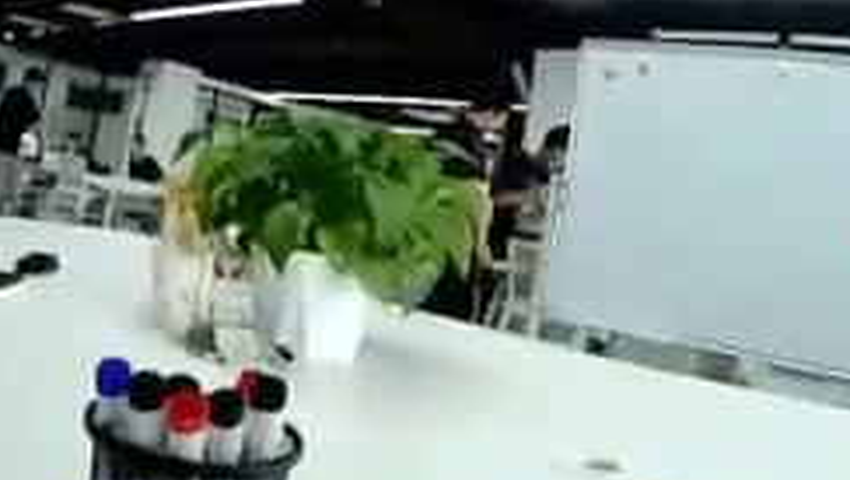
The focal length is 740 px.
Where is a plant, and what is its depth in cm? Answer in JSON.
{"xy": [295, 180], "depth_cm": 82.1}
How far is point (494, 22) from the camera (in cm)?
518.4
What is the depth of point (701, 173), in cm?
132.7
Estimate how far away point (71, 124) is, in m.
5.530
